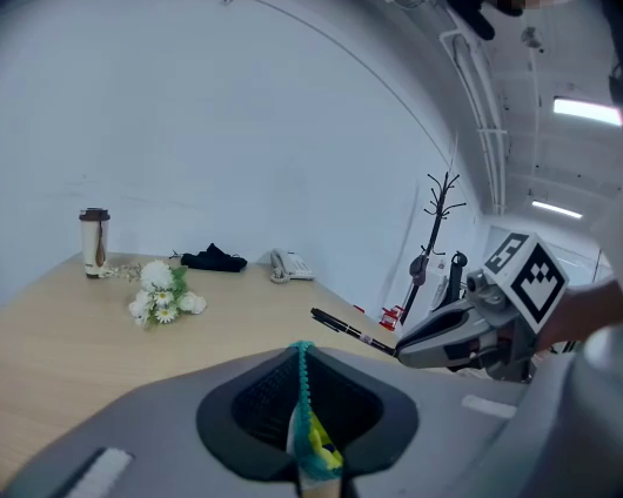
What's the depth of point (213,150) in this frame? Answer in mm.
Estimated at 634 mm.
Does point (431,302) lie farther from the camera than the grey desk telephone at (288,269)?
yes
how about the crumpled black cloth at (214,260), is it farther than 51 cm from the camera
yes
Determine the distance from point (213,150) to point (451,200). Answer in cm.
Approximately 283.9 cm.
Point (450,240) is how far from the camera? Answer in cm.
Roughly 223.8 cm.
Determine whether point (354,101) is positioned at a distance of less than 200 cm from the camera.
yes
